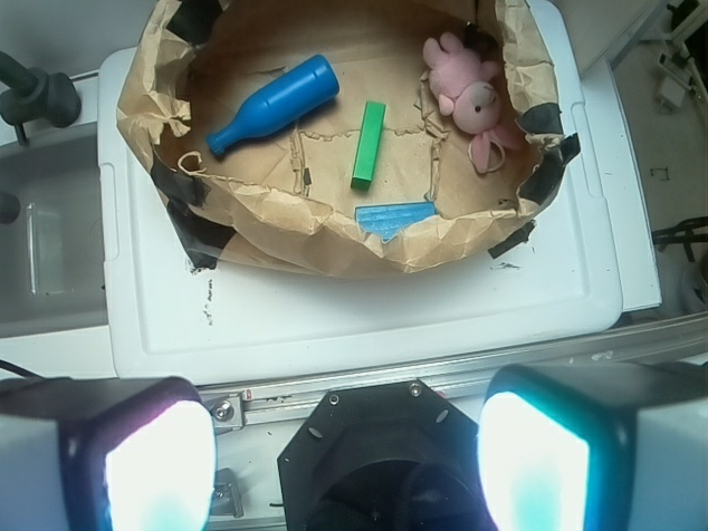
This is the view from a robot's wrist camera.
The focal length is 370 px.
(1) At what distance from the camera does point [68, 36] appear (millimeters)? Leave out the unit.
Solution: 298
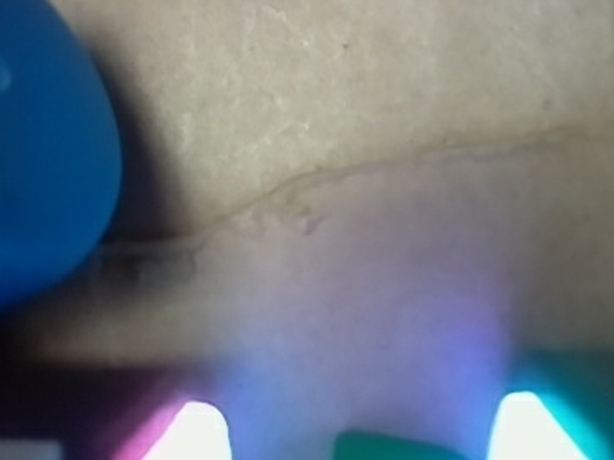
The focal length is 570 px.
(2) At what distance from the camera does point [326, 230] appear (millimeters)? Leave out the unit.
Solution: 74
